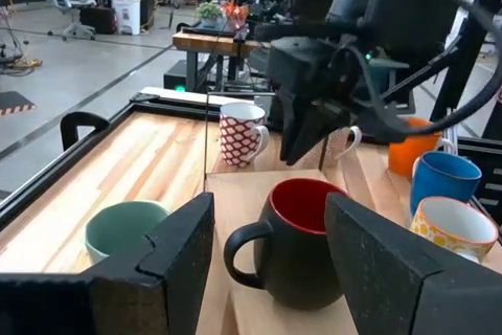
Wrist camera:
Would pulling the handle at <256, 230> toward the teal-green mug at <117, 228> mean dragging it to the right in the image?
1: no
2: yes
=> 1: no
If the gripper swept sideways toward the teal-green mug at <117, 228>, which of its sides, right or left, would the gripper reach last, as seen from the camera?
1: left
2: right
=> 1: left
